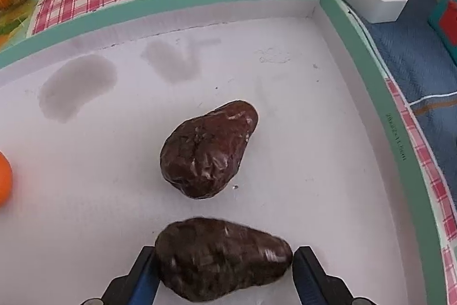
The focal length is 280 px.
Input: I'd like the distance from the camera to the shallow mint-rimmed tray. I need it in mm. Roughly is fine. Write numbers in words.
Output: One hundred forty-one millimetres
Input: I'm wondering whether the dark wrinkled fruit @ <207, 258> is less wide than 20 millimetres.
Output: No
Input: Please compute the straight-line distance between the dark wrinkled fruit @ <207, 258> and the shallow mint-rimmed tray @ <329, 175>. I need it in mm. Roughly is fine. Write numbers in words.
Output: Eighty millimetres
